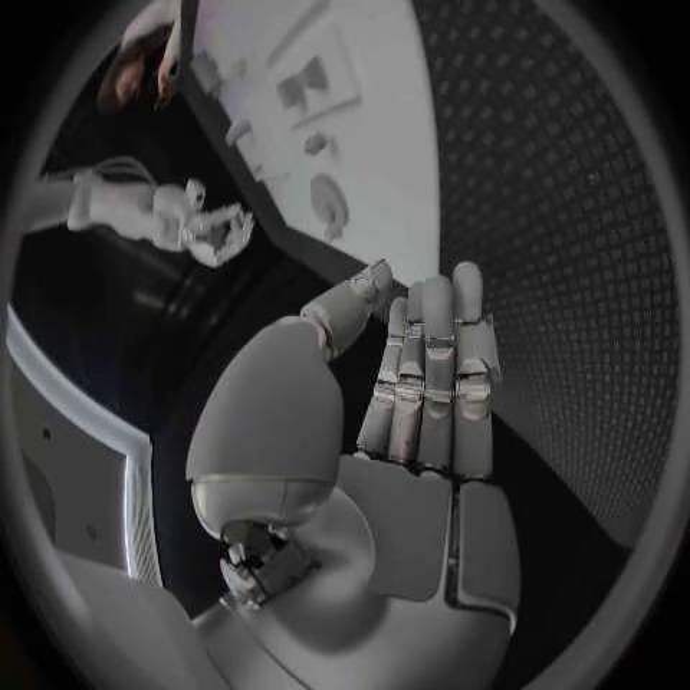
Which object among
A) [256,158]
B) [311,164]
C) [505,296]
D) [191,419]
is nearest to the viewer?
[505,296]

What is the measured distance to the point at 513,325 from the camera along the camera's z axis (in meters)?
0.128

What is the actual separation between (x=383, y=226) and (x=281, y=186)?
231 mm

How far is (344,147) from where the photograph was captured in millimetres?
140

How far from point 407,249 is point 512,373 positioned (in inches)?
5.95

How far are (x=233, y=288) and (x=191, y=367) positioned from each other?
68.6 centimetres

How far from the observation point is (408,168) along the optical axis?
115mm

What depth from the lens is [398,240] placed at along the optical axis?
0.181m

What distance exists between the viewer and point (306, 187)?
236 mm

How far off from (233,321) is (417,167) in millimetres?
1543

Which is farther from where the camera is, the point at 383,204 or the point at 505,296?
the point at 383,204

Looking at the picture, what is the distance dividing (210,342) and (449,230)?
1722mm

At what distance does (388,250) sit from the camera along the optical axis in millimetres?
205

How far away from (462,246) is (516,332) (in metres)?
0.077

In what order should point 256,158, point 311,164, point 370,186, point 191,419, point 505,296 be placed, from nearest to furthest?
point 505,296 → point 370,186 → point 311,164 → point 256,158 → point 191,419

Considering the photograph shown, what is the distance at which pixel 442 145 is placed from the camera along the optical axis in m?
0.089

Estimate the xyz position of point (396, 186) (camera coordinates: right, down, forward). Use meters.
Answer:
(0.038, -0.105, 0.135)

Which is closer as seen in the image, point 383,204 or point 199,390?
point 383,204

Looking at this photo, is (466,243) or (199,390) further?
(199,390)

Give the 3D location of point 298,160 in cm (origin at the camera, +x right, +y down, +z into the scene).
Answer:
(-6.5, -19.0, 19.9)

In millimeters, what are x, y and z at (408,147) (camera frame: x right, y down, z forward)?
(41, -109, 102)

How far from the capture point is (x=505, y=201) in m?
0.081

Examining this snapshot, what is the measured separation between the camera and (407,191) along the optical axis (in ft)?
0.432
